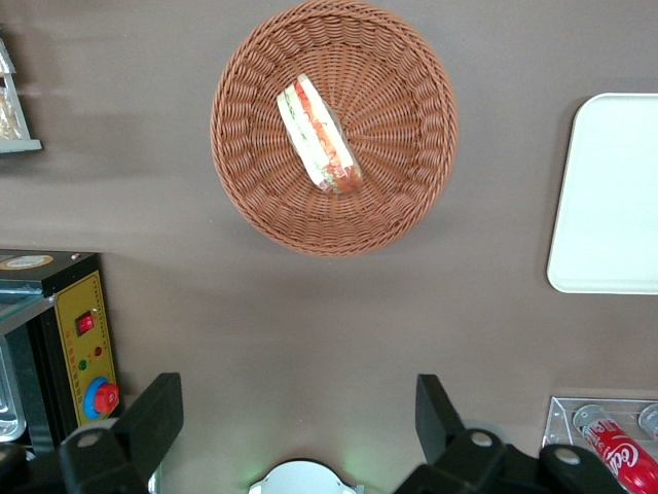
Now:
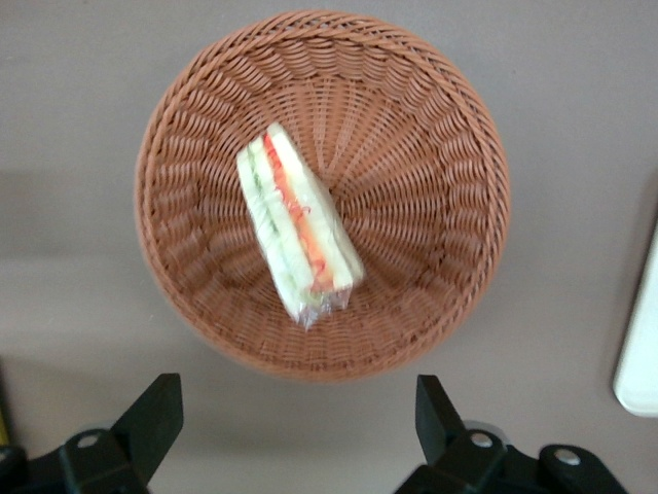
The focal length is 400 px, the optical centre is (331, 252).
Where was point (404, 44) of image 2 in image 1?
[385, 19]
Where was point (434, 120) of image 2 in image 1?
[408, 72]
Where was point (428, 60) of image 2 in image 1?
[401, 29]
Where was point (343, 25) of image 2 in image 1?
[347, 7]
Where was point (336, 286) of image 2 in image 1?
[343, 166]
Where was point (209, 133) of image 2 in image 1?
[257, 83]
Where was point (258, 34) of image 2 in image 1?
[293, 14]
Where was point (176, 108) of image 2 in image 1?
[240, 63]
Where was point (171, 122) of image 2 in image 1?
[236, 73]
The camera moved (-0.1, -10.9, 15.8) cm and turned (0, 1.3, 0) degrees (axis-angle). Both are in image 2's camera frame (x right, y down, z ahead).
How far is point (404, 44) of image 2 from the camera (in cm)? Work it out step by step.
In image 1: (385, 19)
Lens distortion: small
Without the rotation = (385, 19) rotated by (0, -1.3, 0) degrees = (376, 20)
Disparity in x = 376 − 404 = -28 px
Pixels from centre = 376 − 331 = 45 px
Depth = (focal length × move right − pixels from centre × move ahead) ÷ disparity = (400 × (-0.1) − 45 × 15.8) ÷ (-28) = (-40 − 711) ÷ (-28) = -751 ÷ (-28) = 26.8 cm
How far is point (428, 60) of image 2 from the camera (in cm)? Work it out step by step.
In image 1: (401, 29)
Lens distortion: small
Without the rotation = (401, 29) rotated by (0, -1.3, 0) degrees = (392, 30)
Disparity in x = 392 − 428 = -36 px
Pixels from centre = 392 − 331 = 61 px
Depth = (focal length × move right − pixels from centre × move ahead) ÷ disparity = (400 × (-0.1) − 61 × 15.8) ÷ (-36) = (-40 − 963.8) ÷ (-36) = -1003.8 ÷ (-36) = 27.9 cm
